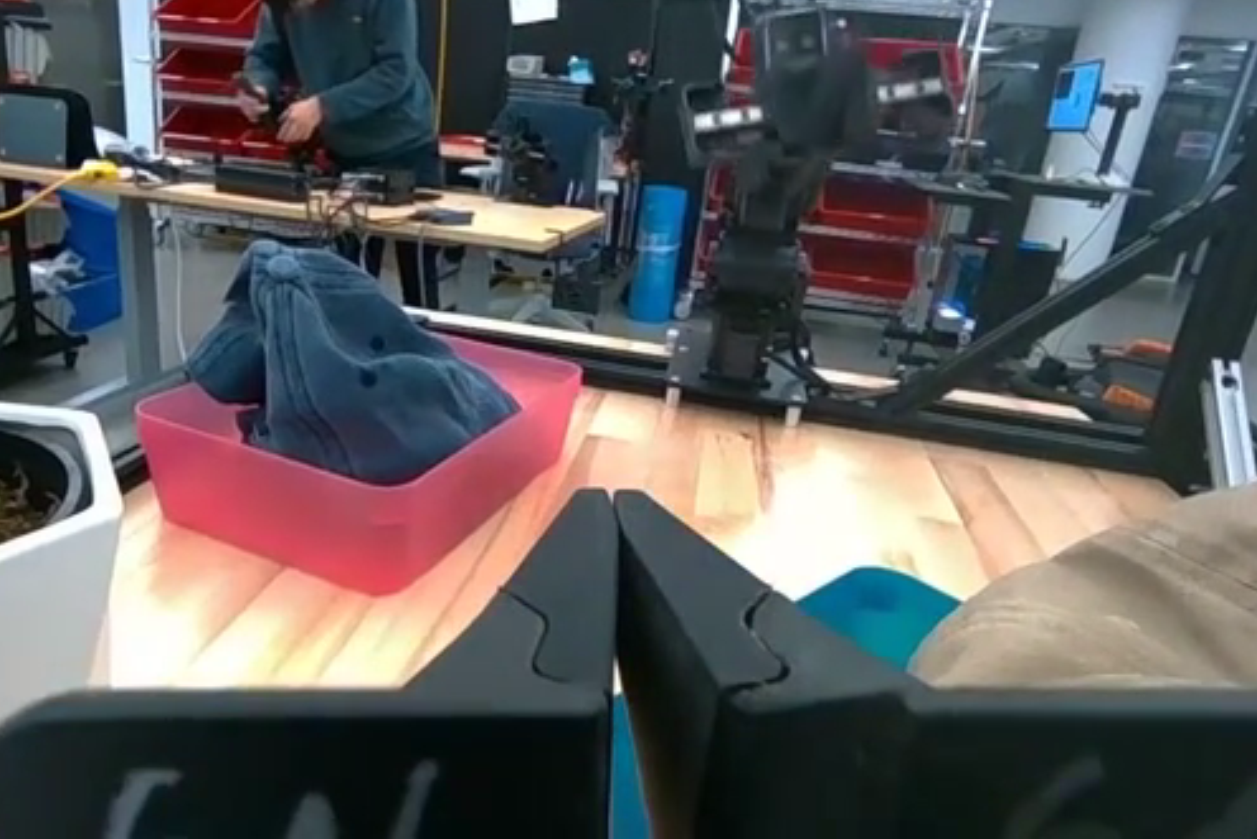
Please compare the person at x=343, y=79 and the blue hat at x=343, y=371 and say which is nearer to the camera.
blue hat
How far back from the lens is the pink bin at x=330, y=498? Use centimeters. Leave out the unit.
42.0
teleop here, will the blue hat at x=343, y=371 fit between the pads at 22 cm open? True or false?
true
